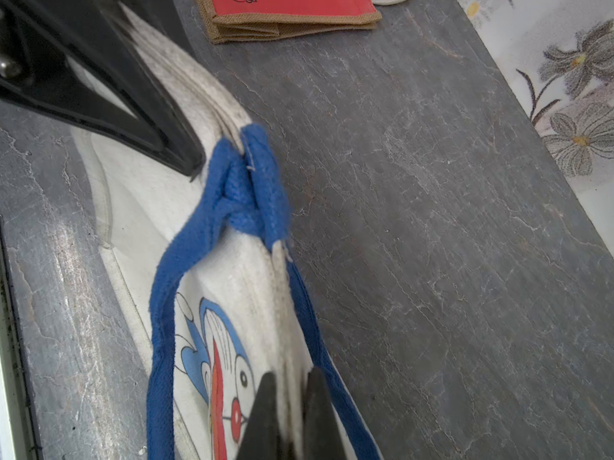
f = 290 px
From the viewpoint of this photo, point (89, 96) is 10.1 cm away.
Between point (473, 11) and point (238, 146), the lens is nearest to point (238, 146).
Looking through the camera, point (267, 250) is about 9.0 cm away.
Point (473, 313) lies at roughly 36.7 cm from the camera.
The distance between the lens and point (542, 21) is 46.9 cm.
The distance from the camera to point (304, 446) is 7.0 cm.
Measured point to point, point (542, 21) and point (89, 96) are 63.0 cm apart.
